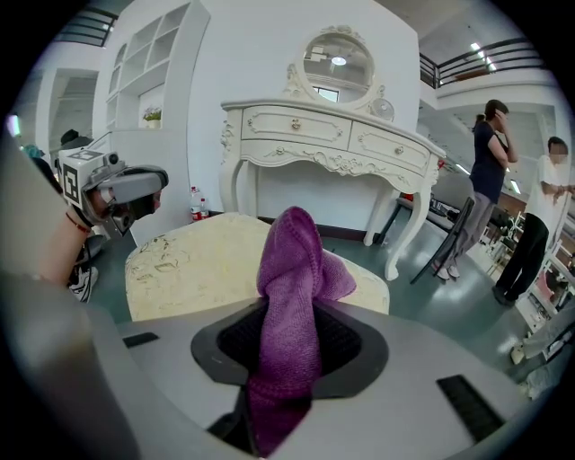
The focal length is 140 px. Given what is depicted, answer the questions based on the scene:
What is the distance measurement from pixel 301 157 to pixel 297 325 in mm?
511

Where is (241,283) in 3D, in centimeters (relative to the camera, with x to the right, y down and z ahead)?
(-5.0, 5.4, 13.0)

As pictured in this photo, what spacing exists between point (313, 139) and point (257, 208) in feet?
2.189

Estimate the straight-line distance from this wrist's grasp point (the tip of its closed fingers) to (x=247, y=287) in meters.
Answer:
0.041

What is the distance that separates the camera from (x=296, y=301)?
87 mm

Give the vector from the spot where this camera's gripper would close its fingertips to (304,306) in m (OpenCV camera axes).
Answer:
(0.016, -0.003, -0.024)

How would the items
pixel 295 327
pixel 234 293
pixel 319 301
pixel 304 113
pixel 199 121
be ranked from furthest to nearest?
pixel 199 121 → pixel 304 113 → pixel 234 293 → pixel 319 301 → pixel 295 327

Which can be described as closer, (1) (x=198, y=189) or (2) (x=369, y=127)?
(2) (x=369, y=127)

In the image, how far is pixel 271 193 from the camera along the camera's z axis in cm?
95.7

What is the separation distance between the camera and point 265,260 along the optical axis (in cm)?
10.4

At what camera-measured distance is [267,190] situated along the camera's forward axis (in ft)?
3.101

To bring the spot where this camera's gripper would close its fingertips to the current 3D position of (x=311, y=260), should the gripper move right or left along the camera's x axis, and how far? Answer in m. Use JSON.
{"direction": "right", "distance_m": 0.023}

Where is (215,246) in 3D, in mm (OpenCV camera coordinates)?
(-104, 21, 174)

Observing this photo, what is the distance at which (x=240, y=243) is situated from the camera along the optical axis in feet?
0.620

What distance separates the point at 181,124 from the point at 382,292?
1.335 metres

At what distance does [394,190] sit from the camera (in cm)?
84.5

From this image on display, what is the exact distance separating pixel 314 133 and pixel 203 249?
1.629ft

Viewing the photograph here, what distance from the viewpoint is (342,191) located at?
3.049ft

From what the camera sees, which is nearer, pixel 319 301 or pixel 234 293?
pixel 319 301

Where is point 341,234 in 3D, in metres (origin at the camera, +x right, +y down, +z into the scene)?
(0.429, 0.023, 1.085)

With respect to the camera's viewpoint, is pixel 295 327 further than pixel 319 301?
No

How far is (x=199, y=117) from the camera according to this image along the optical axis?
0.692 meters

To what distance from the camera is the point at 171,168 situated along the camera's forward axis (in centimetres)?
71.7

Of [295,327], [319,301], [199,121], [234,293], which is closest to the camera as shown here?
[295,327]

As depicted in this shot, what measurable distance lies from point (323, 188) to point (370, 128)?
21.44 inches

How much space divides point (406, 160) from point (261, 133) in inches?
22.47

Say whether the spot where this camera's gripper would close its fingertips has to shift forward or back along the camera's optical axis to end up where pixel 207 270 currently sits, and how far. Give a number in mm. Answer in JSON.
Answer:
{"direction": "forward", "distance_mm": 29}
